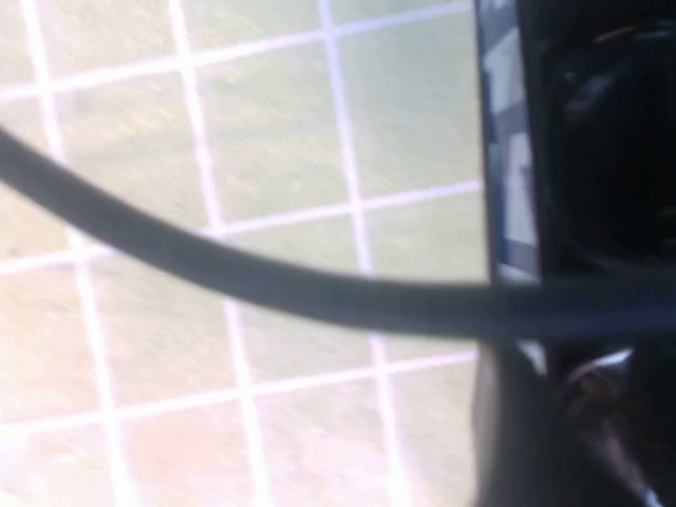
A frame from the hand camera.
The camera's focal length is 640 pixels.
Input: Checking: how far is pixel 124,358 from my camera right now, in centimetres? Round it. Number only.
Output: 19
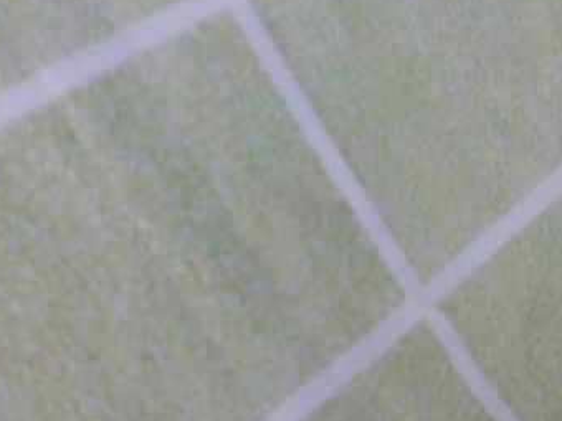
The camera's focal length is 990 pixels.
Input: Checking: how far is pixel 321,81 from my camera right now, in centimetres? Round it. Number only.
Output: 11
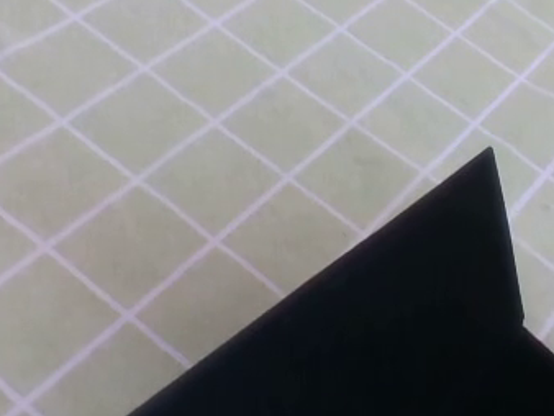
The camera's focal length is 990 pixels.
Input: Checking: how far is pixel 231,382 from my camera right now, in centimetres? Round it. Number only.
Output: 24
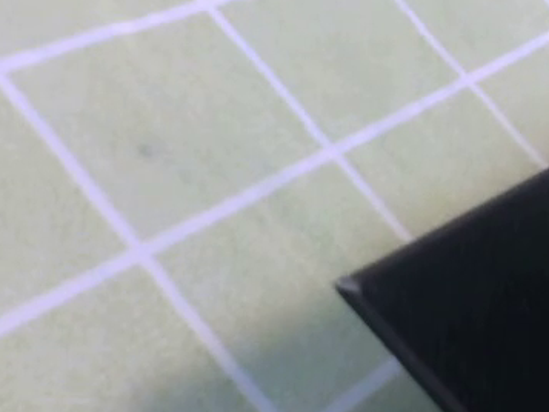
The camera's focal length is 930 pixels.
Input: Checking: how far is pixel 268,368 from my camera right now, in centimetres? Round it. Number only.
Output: 15
